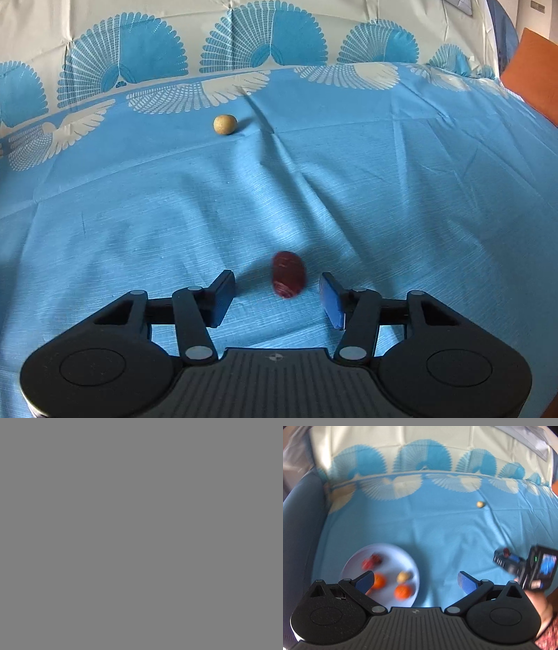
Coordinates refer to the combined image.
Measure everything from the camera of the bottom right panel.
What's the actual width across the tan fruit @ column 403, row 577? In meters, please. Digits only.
0.024
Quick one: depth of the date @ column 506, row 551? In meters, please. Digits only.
0.304
